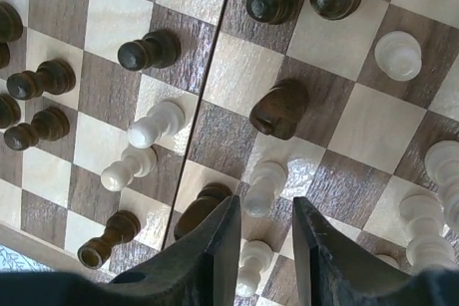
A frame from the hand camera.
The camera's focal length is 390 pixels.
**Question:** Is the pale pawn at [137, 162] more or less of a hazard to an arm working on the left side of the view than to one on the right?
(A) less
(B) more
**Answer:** B

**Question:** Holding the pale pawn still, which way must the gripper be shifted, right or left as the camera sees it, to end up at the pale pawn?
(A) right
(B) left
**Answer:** B

